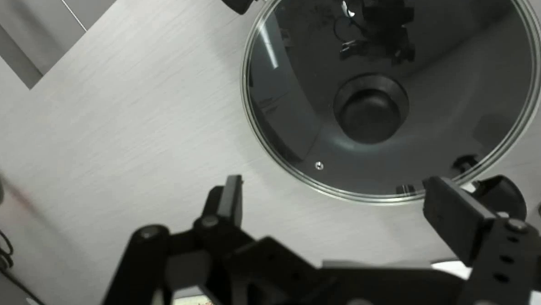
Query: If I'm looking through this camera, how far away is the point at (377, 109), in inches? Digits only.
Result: 10.2
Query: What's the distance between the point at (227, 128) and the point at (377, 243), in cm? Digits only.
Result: 29.7
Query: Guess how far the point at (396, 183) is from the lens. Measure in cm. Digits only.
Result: 37.2
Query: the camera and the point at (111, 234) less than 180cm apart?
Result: Yes.
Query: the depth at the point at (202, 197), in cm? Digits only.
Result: 59.8
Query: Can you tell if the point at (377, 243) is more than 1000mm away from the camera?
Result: No.
